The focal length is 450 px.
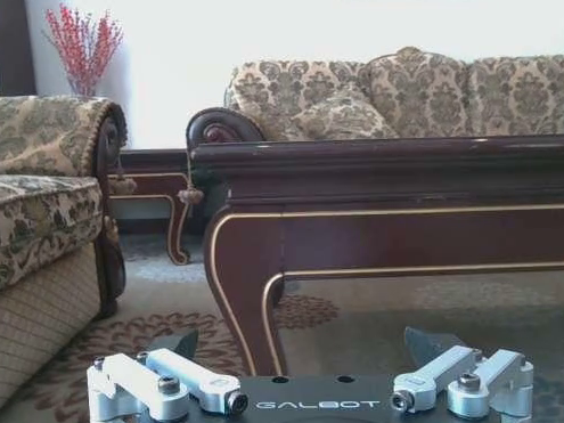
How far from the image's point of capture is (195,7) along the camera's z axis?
2595mm

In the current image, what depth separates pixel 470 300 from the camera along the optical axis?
143.1cm

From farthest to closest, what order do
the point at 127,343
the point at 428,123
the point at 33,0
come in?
the point at 33,0 > the point at 428,123 > the point at 127,343

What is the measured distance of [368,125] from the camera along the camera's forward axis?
217.2cm

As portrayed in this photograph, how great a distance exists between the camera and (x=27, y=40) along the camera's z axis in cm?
254.4

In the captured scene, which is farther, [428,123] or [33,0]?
[33,0]

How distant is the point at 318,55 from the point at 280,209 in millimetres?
2192

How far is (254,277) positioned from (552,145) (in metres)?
0.465

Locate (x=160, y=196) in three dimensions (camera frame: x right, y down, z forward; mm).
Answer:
(-509, -60, 1881)

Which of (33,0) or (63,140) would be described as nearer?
(63,140)

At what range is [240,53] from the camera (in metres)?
2.641

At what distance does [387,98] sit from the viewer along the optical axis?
238.6cm

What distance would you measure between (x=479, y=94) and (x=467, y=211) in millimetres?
1977

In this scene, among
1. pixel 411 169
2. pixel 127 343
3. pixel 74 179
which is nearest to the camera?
pixel 411 169

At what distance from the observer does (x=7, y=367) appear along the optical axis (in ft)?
2.677

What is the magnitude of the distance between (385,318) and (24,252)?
0.949 m

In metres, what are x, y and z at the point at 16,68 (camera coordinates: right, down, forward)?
(-1.423, -0.762, 2.424)

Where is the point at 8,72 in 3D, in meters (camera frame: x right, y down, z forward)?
(-1.415, -0.718, 2.339)

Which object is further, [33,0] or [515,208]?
[33,0]

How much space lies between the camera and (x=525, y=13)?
8.658ft

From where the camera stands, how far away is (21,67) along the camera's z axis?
2.462 meters

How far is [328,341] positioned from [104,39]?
85.84 inches

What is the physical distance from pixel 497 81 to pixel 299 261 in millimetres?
2160
